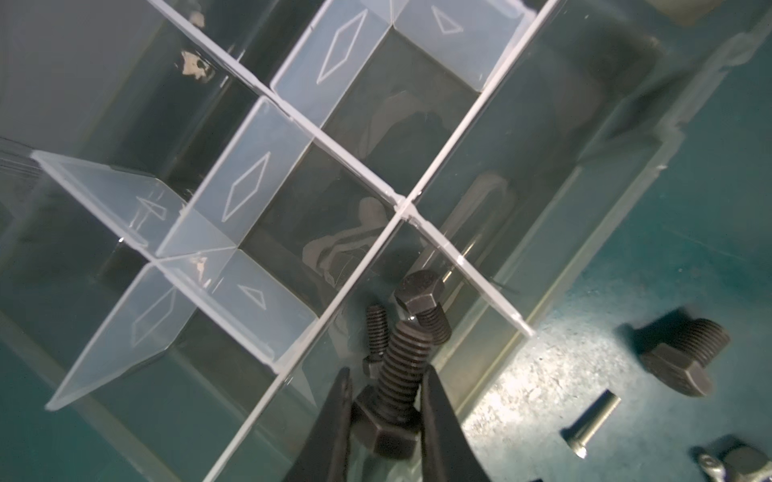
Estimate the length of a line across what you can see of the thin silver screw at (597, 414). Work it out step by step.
True size: about 3.5 cm
Edge pixels: (574, 451), (611, 392)
Size in pixels = sqrt((611 - 574)^2 + (451 - 392)^2) = 70 px
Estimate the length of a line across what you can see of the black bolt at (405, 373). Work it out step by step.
True size: about 1.3 cm
Edge pixels: (381, 367), (421, 378)
Size in pixels = sqrt((421 - 381)^2 + (378 - 367)^2) = 41 px
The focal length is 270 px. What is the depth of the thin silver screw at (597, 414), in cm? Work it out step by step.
Depth = focal length * true size / size in pixels = 270 * 3.5 / 70 = 13.5 cm
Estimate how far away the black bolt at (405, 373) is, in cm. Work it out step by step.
Depth = focal length * true size / size in pixels = 270 * 1.3 / 41 = 8.6 cm
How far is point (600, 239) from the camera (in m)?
0.10
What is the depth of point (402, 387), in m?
0.08
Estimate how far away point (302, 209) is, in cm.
15.1
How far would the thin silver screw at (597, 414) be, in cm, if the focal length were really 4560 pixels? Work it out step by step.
Depth = focal length * true size / size in pixels = 4560 * 3.5 / 70 = 228.0 cm
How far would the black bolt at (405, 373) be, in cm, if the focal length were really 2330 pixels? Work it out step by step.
Depth = focal length * true size / size in pixels = 2330 * 1.3 / 41 = 73.9 cm
